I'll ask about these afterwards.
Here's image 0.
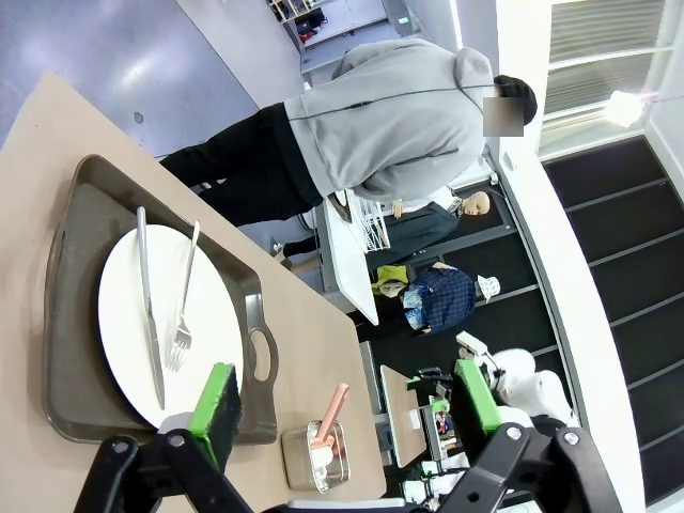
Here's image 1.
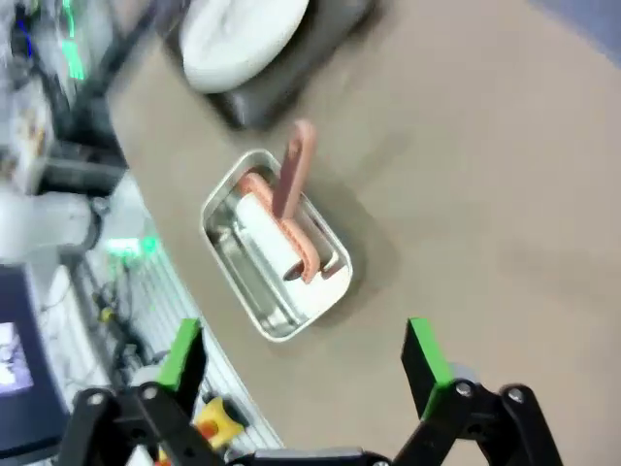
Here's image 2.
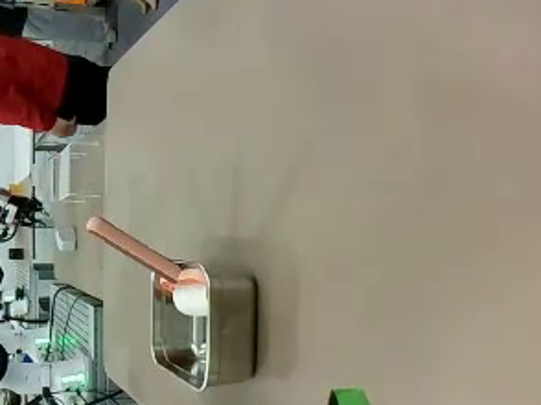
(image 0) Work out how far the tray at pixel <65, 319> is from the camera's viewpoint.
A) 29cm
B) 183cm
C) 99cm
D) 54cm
A
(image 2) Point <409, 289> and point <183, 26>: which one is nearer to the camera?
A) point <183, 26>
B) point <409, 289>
B
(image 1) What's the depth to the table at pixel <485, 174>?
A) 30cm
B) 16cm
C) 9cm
A
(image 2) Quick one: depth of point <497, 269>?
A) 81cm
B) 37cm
B
